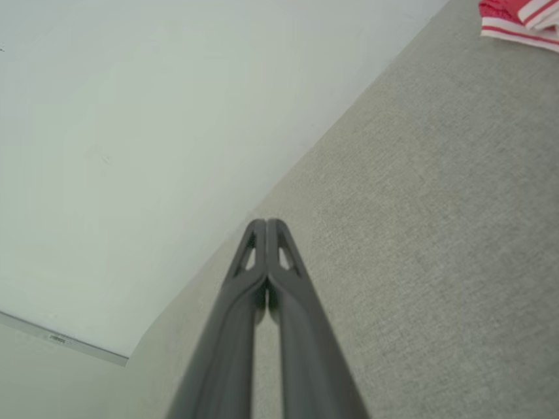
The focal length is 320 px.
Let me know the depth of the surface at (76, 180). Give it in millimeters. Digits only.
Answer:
673
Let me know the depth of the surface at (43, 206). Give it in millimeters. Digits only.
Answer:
709
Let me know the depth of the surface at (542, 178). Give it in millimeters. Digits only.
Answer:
171
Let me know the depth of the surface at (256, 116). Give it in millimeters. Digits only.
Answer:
604
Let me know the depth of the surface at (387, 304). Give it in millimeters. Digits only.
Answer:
206
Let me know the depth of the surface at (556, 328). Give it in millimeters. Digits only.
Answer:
137
